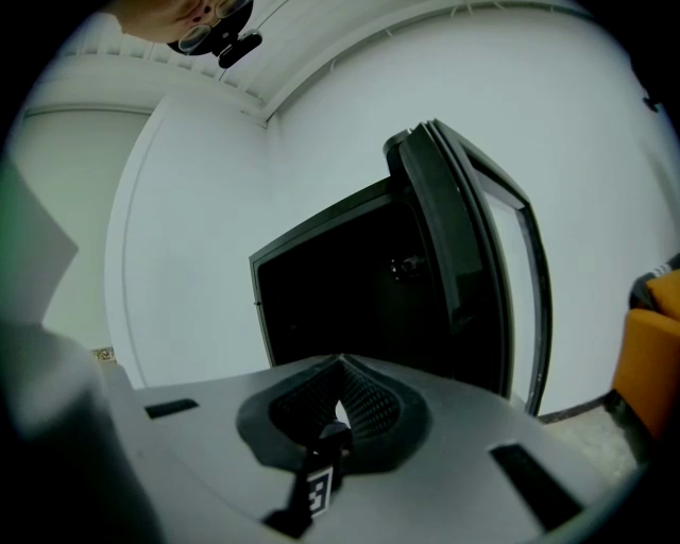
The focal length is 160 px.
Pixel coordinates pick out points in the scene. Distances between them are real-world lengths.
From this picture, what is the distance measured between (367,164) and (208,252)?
80.9cm

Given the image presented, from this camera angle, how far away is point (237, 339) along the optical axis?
653 mm

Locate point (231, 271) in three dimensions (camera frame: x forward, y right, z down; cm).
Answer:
(68.1, -52.4, -0.6)

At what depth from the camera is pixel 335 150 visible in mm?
689

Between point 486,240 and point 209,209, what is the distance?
947mm

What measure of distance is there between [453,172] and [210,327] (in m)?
0.86

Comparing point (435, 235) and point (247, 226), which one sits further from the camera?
point (247, 226)

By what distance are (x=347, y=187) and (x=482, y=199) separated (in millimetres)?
691

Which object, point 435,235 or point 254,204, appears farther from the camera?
point 254,204

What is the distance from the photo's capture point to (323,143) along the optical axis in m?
0.72

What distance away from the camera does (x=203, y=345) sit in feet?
1.73

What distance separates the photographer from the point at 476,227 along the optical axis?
7.3 centimetres

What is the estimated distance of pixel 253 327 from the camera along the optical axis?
72.7cm

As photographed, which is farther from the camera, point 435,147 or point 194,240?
point 194,240

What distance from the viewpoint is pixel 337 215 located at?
182 mm

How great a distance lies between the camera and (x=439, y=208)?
0.09 meters

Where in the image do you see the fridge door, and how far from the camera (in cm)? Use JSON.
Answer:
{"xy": [468, 244], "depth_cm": 8.0}

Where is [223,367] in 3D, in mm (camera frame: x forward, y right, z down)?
(574, -535, 432)
